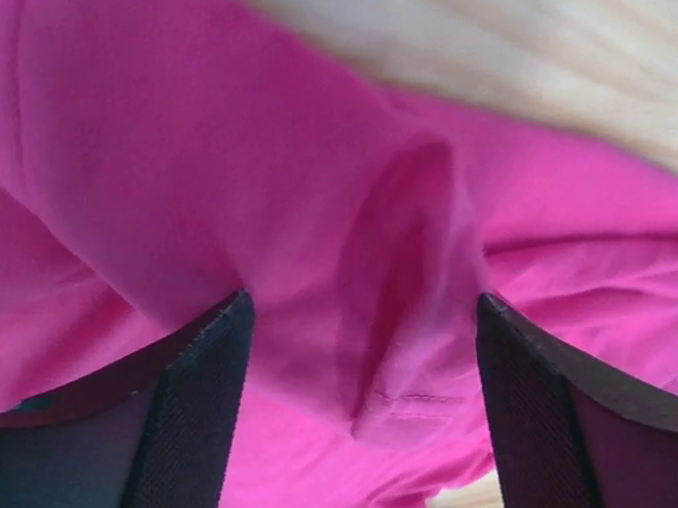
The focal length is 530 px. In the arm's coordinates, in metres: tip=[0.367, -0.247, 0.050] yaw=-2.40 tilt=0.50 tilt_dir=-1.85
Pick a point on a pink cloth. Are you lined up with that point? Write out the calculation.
Pink cloth: pixel (141, 154)
Spot straight below the gripper: (328, 254)
Gap right in the image ≈ -0.046 m
Gap up in the image ≈ 0.043 m
Image right, in the arm's axes = (cos(yaw), sin(yaw)) = (cos(-2.40), sin(-2.40)) = (-0.737, -0.675)
Image up, in the arm's axes = (-sin(yaw), cos(yaw)) = (0.675, -0.737)
Move = gap right × image right + gap up × image up = -0.046 × (-0.737, -0.675) + 0.043 × (0.675, -0.737) = (0.063, -0.001) m
Goal = tip + move = (0.367, -0.247) + (0.063, -0.001) = (0.430, -0.248) m
Distance to move = √(0.063² + (-0.001)²) = 0.063 m
Lined up (within 0.02 m)? 0.063 ≥ 0.02, so no
